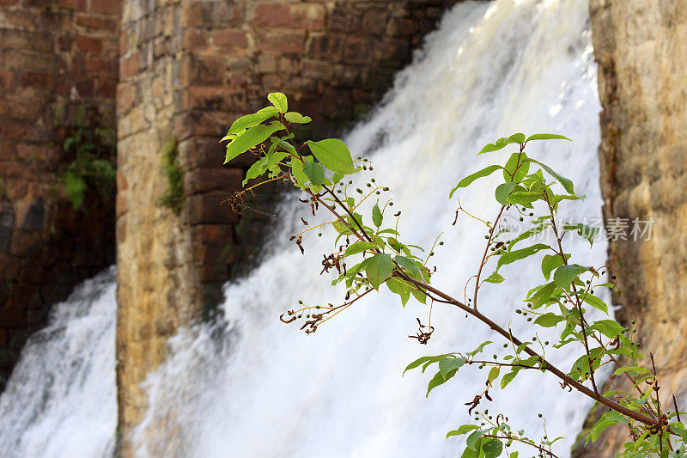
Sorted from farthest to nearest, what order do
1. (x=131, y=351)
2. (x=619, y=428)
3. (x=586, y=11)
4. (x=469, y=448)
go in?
(x=131, y=351) > (x=586, y=11) > (x=619, y=428) > (x=469, y=448)

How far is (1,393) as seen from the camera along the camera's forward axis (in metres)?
13.2

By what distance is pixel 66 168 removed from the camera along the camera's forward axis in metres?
14.0

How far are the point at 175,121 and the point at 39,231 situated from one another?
160 inches

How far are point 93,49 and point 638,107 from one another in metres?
9.60

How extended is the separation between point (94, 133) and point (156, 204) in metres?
4.32

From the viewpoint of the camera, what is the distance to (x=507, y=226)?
6916mm

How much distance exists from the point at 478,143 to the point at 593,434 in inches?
232

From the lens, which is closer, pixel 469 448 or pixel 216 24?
pixel 469 448

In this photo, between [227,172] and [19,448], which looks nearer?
[227,172]

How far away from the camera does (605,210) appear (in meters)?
5.57

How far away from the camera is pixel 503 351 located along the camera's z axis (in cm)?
602

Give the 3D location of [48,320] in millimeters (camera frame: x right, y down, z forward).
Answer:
(-2302, 710, 13632)

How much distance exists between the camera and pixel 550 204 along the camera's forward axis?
2.74 metres

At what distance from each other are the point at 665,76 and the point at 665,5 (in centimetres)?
21

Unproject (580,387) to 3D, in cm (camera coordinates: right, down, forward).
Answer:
(37, 24, 269)

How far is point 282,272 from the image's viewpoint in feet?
30.6

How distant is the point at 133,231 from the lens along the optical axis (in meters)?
10.4

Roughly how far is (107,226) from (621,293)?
370 inches

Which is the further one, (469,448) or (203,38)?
(203,38)

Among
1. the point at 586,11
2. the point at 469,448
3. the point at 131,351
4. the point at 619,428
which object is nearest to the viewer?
the point at 469,448

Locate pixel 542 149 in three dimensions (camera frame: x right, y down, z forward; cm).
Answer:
(84, -34, 734)

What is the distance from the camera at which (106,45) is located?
47.3ft
